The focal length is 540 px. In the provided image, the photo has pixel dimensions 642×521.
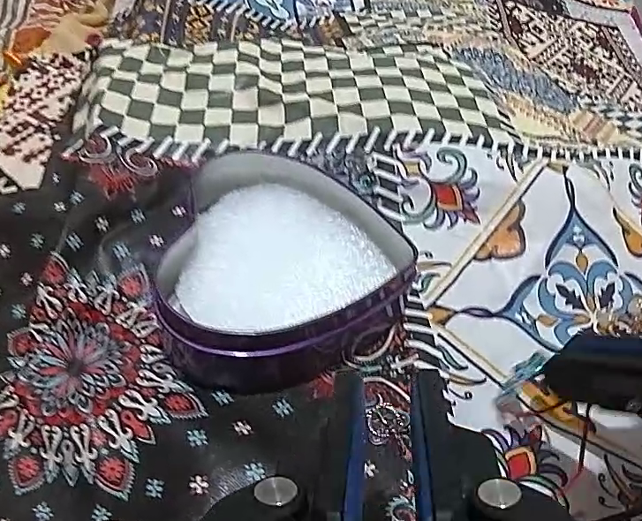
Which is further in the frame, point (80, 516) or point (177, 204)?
point (177, 204)

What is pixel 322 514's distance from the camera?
0.077 meters

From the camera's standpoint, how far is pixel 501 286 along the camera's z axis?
0.803 feet

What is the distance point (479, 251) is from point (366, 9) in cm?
41.1

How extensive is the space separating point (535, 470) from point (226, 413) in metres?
0.116

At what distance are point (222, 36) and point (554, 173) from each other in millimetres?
348

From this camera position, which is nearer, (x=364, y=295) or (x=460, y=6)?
(x=364, y=295)

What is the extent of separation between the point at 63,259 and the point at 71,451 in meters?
0.082

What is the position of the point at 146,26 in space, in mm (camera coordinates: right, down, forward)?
(-161, -205, 436)

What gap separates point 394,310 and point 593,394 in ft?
0.284

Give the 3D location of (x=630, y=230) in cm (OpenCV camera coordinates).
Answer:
(17.5, -1.7, 27.3)

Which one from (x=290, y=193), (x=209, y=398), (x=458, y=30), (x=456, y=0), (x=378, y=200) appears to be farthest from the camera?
(x=456, y=0)

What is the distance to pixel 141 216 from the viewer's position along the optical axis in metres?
0.241

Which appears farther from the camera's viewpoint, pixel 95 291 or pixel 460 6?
pixel 460 6

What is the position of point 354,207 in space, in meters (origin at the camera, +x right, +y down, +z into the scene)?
(0.014, -0.022, 0.226)

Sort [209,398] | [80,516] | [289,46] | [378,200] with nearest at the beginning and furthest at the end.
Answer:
1. [80,516]
2. [209,398]
3. [378,200]
4. [289,46]

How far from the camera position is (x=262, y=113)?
0.961 ft

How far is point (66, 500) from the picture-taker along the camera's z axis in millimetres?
160

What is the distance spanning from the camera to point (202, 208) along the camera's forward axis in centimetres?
22.1

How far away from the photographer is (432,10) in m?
0.568

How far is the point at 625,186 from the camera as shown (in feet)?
0.934

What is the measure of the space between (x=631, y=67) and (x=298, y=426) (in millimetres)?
686

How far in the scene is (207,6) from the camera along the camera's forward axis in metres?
0.484
